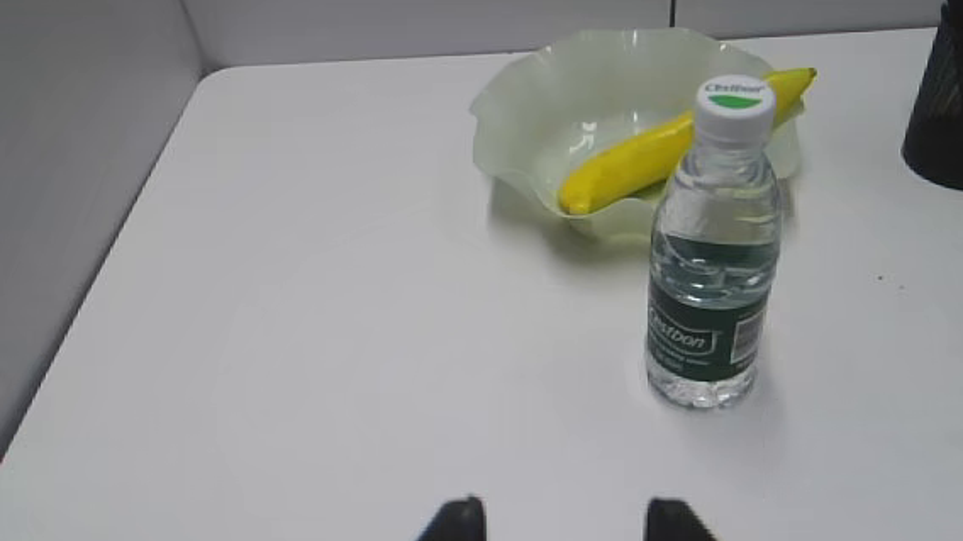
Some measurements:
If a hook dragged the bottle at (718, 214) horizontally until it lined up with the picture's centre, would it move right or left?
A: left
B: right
A
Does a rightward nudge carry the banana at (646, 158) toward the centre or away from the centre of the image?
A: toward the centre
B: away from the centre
B
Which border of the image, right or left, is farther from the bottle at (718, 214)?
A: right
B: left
B
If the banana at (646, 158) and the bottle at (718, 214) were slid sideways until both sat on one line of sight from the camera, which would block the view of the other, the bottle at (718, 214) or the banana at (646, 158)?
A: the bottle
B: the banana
A
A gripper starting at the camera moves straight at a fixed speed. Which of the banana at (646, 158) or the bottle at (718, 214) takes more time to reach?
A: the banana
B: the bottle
A
